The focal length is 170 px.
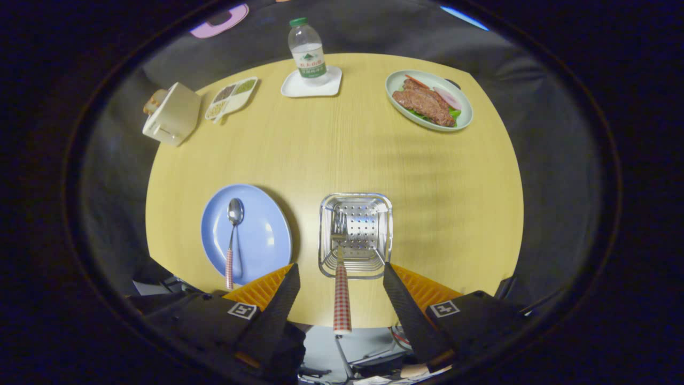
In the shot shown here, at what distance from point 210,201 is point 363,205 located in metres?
0.291

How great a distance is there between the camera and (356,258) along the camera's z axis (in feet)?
0.835

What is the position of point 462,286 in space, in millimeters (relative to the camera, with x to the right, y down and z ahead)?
(228, 196, 244)

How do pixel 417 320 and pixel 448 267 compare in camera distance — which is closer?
pixel 417 320

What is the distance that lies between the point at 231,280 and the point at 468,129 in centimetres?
59.1

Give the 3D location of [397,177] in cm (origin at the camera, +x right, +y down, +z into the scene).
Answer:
(8.6, -4.2, 28.4)

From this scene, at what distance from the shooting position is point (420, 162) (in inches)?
11.18

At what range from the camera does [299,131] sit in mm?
311

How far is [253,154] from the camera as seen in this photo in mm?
312

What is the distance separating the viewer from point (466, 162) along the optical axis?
0.276 m

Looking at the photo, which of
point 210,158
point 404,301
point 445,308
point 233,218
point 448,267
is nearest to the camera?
point 445,308

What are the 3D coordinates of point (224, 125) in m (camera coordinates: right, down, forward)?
(-0.309, -0.216, 0.328)

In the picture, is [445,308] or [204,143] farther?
[204,143]

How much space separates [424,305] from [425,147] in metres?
0.295

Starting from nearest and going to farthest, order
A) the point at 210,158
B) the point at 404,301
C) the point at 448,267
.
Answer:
1. the point at 404,301
2. the point at 448,267
3. the point at 210,158

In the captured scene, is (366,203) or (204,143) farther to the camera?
(204,143)

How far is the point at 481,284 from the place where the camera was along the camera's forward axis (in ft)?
0.781

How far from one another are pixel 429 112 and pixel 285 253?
1.276ft

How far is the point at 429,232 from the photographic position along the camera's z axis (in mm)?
267

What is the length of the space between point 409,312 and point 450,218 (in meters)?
0.243

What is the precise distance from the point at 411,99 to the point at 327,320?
517mm

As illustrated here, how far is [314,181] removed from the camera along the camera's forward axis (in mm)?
296

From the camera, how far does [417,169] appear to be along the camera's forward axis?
0.928 ft
